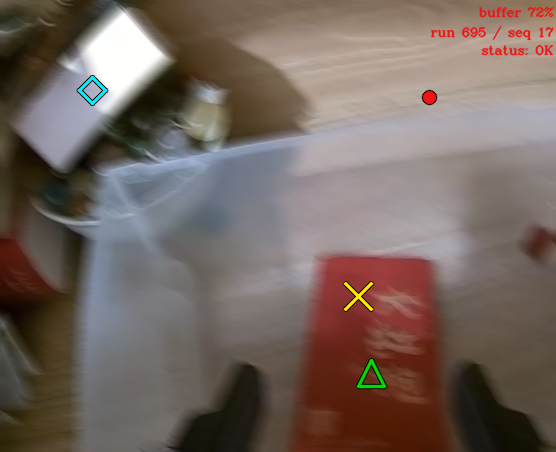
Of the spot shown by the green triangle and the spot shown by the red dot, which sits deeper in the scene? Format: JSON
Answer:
{"estimate": "spot shown by the red dot"}
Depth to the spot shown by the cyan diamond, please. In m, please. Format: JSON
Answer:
{"estimate_m": 0.171}
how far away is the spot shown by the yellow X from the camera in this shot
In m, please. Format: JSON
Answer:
{"estimate_m": 0.188}
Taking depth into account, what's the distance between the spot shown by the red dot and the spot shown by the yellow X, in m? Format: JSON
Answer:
{"estimate_m": 0.191}
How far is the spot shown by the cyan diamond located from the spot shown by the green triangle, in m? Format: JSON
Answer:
{"estimate_m": 0.165}
